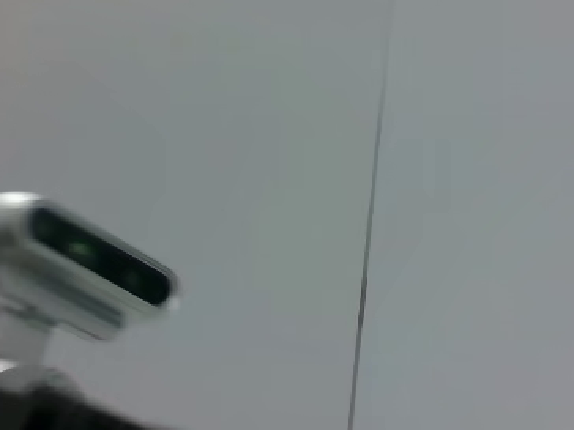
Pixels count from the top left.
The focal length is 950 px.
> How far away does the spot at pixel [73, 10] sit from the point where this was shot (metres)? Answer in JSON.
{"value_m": 0.856}
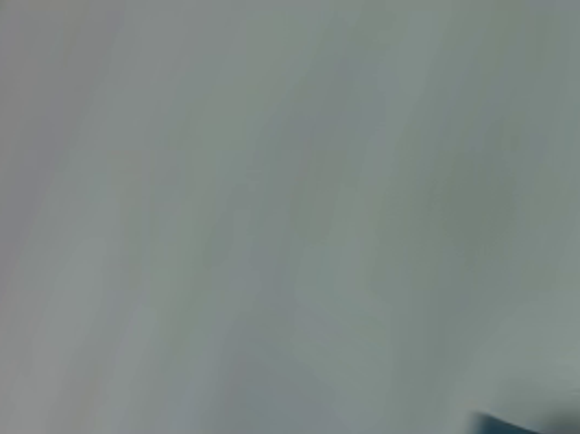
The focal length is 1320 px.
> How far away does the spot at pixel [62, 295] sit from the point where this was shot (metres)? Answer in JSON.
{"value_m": 0.699}
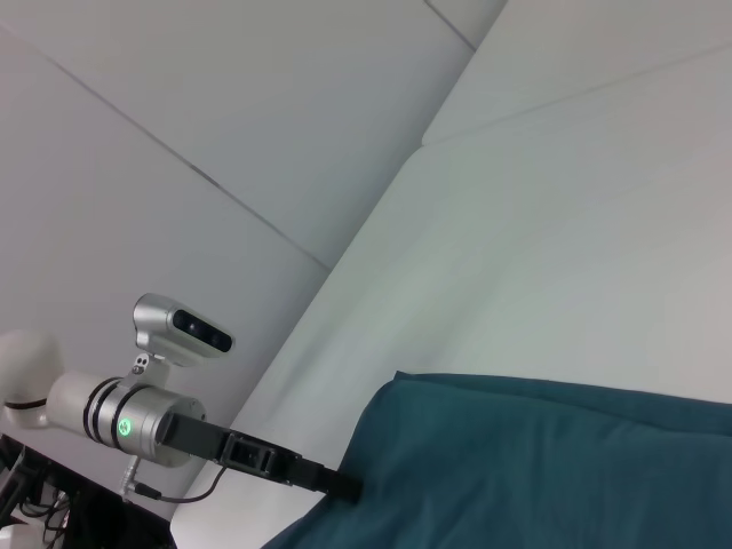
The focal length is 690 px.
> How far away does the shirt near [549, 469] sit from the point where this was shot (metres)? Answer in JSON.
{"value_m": 0.391}
